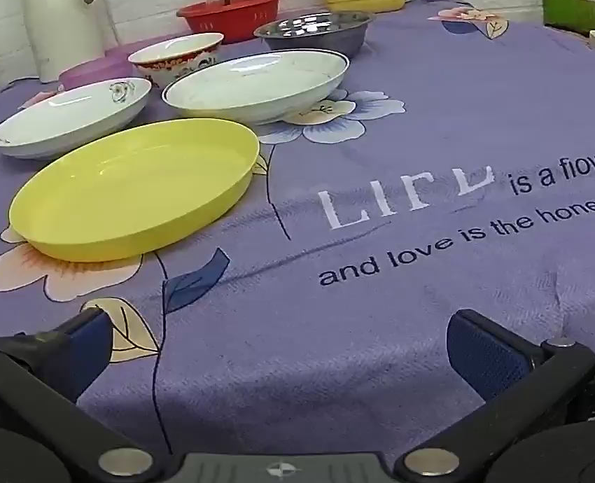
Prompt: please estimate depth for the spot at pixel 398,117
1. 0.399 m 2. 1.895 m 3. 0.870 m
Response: 1

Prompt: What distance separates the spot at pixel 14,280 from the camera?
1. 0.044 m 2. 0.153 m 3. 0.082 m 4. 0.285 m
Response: 4

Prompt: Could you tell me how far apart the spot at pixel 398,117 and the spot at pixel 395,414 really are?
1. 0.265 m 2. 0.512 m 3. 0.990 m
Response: 1

